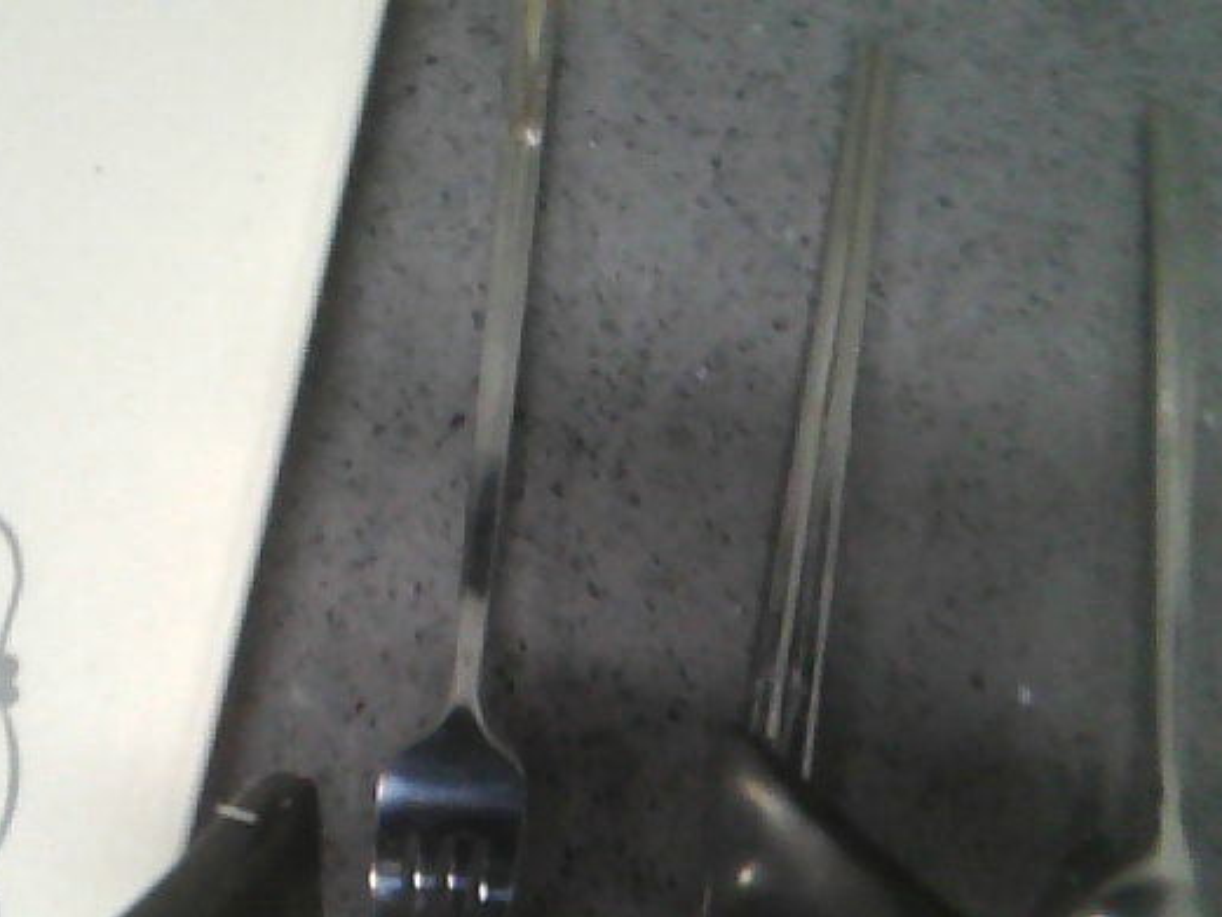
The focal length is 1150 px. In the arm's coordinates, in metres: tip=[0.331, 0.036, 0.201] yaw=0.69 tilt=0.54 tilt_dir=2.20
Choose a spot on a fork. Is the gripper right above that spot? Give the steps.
Fork: pixel (449, 796)
Spot straight below the gripper: (513, 811)
Offset right in the image ≈ -0.011 m
Offset up in the image ≈ 0.003 m
Image right, in the arm's axes = (cos(yaw), sin(yaw)) = (cos(0.69), sin(0.69)) = (0.771, 0.637)
Image up, in the arm's axes = (-sin(yaw), cos(yaw)) = (-0.637, 0.771)
Move = offset right * image right + offset up * image up = -0.011 * (0.771, 0.637) + 0.003 * (-0.637, 0.771) = (-0.010, -0.005) m
New position = tip + move = (0.331, 0.036) + (-0.010, -0.005) = (0.321, 0.031) m
Length of the move = sqrt((-0.010)^2 + (-0.005)^2) = 0.011 m
Lined up (within 0.02 m)? 0.011 < 0.02, so yes
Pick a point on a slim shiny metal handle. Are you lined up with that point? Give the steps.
Slim shiny metal handle: pixel (533, 48)
Spot straight below the gripper: (513, 811)
Offset right in the image ≈ 0.007 m
Offset up in the image ≈ 0.141 m
Image right, in the arm's axes = (cos(yaw), sin(yaw)) = (cos(0.69), sin(0.69)) = (0.771, 0.637)
Image up, in the arm's axes = (-sin(yaw), cos(yaw)) = (-0.637, 0.771)
Move = offset right * image right + offset up * image up = 0.007 * (0.771, 0.637) + 0.141 * (-0.637, 0.771) = (-0.084, 0.113) m
New position = tip + move = (0.331, 0.036) + (-0.084, 0.113) = (0.247, 0.149) m
Length of the move = sqrt((-0.084)^2 + 0.113^2) = 0.141 m
Lined up (within 0.02 m)? 0.141 >= 0.02, so no
